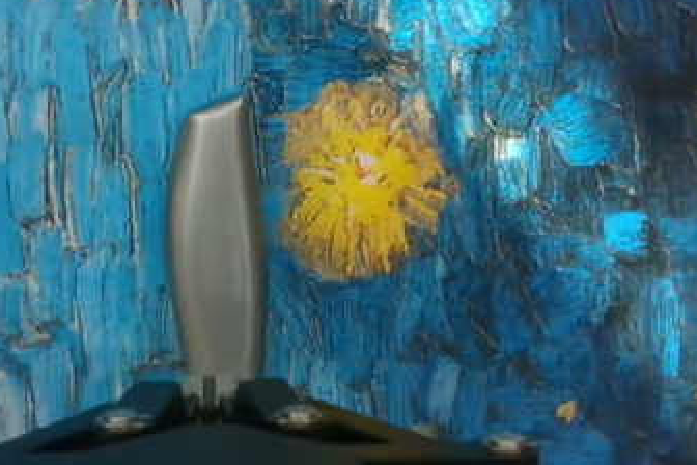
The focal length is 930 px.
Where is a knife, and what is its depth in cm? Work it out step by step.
Location: (220, 245)
Endpoints: (168, 249), (263, 242)
Apparent size = √((263 - 168)² + (249 - 242)²) = 95 px
Real size ≈ 3.2 cm
Distance = focal length · real size / apparent size = 930 · 3.2 / 95 = 31.3 cm
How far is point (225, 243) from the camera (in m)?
0.308
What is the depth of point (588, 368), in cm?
32.5
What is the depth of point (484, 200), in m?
0.319
